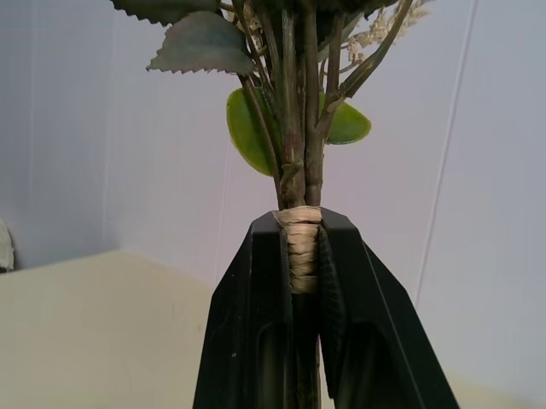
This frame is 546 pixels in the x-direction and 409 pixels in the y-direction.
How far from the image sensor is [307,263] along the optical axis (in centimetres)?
8.0

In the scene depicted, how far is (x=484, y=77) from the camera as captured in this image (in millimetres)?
466

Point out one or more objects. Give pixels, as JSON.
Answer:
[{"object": "wrapped stem band", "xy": [299, 243]}]

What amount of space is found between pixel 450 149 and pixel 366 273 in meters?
0.506

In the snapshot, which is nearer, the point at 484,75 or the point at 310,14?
the point at 310,14

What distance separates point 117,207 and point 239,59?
826 mm

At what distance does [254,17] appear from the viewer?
0.311ft

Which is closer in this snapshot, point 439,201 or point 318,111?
point 318,111

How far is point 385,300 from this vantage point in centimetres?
6.3

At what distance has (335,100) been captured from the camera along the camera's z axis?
0.313 ft

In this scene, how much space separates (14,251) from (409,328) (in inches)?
50.51

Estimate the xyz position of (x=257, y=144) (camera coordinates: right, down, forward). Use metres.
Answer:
(-0.003, -0.017, 0.099)

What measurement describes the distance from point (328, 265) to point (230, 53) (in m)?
0.066

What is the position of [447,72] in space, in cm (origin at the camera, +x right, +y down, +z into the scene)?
(26.0, -18.9, 48.5)

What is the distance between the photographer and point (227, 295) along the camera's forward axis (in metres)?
0.066

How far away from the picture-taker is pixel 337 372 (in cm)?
6.5

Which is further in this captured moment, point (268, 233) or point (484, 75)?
point (484, 75)

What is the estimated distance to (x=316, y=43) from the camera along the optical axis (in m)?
0.091
